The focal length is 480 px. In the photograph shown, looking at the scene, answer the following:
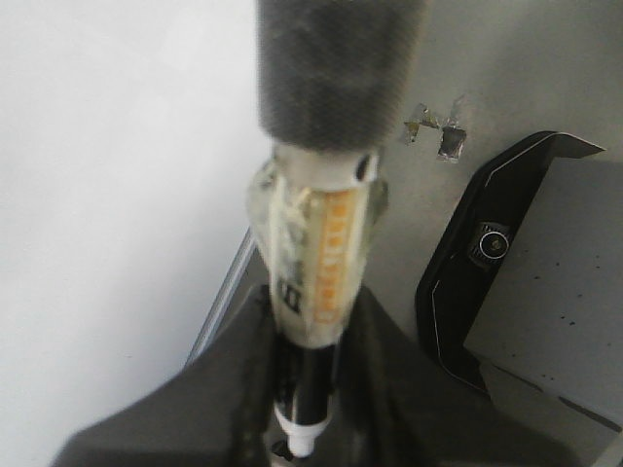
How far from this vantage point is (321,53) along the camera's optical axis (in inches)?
2.51

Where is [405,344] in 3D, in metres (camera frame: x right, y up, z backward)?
(0.017, -0.025, -0.090)

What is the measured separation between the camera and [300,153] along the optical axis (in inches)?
2.88

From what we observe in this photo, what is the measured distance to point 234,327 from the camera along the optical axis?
0.098 metres

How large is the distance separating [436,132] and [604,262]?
0.498m

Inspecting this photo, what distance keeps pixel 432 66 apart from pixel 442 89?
0.177 ft

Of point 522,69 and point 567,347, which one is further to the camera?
point 522,69

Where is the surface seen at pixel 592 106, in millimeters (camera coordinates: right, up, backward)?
(582, 219, -1000)

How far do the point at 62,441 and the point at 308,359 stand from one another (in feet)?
0.986

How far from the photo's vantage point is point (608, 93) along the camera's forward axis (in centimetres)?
99.7

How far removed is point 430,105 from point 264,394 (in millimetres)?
1029

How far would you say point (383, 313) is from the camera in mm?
100

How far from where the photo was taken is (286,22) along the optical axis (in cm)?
6.4

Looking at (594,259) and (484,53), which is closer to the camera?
(594,259)

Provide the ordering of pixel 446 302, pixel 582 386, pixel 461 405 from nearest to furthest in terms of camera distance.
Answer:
pixel 461 405
pixel 582 386
pixel 446 302

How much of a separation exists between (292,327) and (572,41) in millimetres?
1140

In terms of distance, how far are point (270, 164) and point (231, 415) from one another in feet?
0.136

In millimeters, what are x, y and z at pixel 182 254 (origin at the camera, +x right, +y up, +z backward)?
(-106, -35, -389)

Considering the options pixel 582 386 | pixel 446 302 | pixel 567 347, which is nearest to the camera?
pixel 582 386

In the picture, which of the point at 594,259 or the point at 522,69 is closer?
the point at 594,259

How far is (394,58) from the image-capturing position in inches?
2.58

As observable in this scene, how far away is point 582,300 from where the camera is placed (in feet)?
2.028

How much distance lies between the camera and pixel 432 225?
3.403ft
